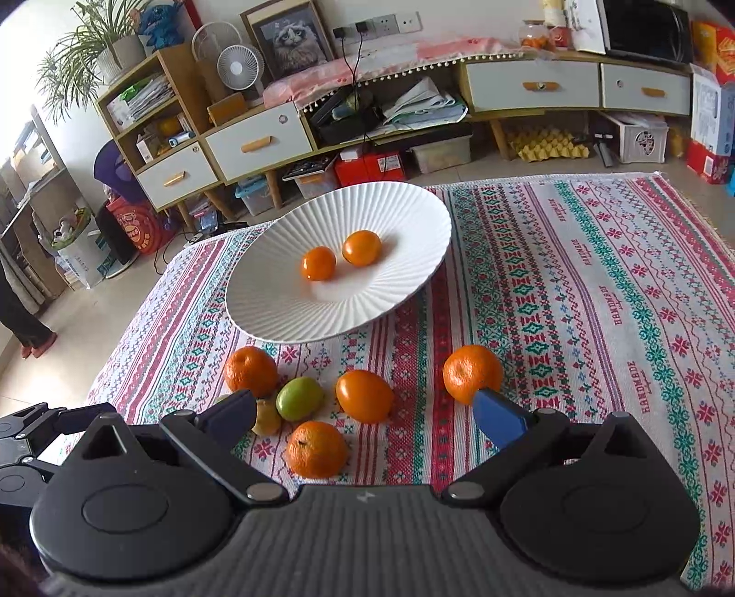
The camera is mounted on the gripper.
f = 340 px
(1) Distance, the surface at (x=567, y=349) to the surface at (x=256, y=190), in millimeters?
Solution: about 1259 millimeters
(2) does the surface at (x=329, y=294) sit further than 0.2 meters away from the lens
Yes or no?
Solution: yes
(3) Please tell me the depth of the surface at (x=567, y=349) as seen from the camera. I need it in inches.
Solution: about 8.1 inches
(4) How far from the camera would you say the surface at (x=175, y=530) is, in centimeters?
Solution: about 4.0 centimeters
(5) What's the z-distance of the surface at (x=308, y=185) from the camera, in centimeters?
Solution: about 118.9 centimeters
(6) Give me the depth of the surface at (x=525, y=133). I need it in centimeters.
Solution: about 107.4 centimeters
